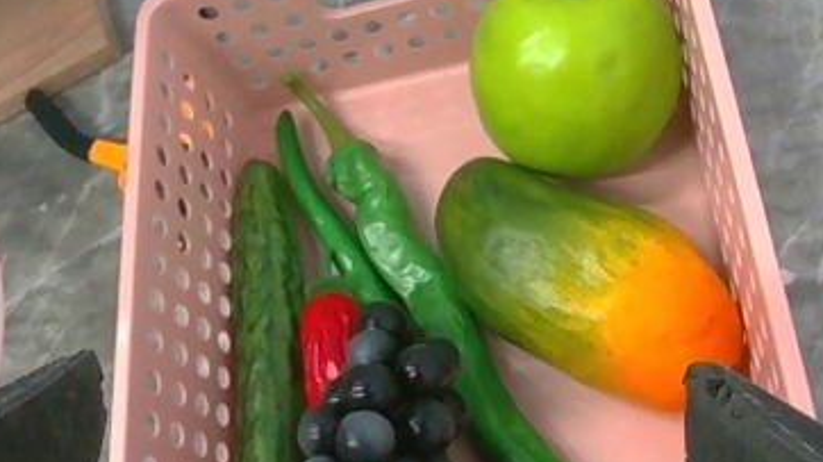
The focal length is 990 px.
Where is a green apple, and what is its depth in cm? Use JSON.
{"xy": [578, 39], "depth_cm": 33.5}
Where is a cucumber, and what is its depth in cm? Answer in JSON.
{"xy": [269, 292], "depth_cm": 38.3}
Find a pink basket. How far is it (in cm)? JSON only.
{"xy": [235, 23], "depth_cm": 40.2}
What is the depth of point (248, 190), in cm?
41.3
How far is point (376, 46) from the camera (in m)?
0.419
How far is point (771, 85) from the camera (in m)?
0.392
